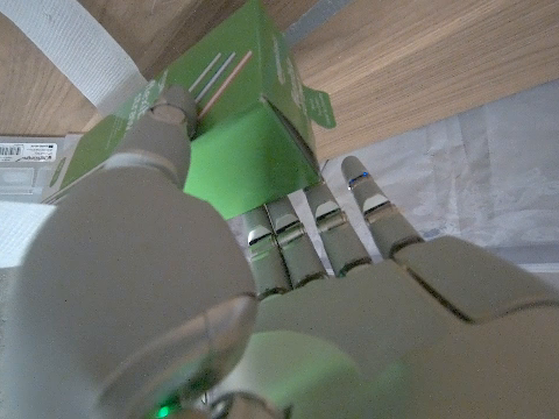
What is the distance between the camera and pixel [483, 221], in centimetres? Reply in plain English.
The camera is separated from pixel [483, 221] by 32.8 cm.
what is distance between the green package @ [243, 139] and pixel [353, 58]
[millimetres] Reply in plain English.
Measured point to point, the green package @ [243, 139] and pixel [353, 58] are 217 mm apart.
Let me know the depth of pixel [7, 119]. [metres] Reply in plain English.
Pixel [7, 119] is at a depth of 0.330 m.
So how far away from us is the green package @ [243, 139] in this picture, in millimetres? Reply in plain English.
Along the camera's viewing axis, the green package @ [243, 139] is 106 mm out.
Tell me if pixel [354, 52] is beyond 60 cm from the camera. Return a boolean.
False
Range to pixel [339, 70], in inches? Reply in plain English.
The estimated depth of pixel [339, 70] from the camera is 11.1 in.
